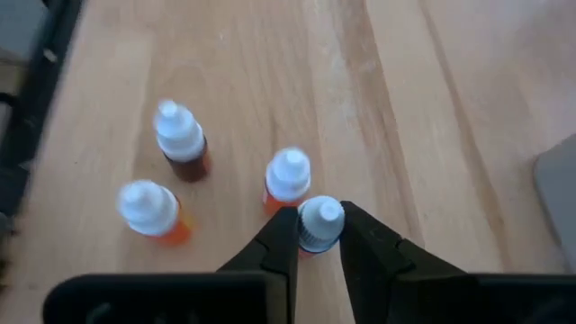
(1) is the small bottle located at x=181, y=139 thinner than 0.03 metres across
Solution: Yes
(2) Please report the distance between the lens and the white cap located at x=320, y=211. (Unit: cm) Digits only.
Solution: 9.1
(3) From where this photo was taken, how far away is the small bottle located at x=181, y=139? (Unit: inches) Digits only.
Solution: 4.3
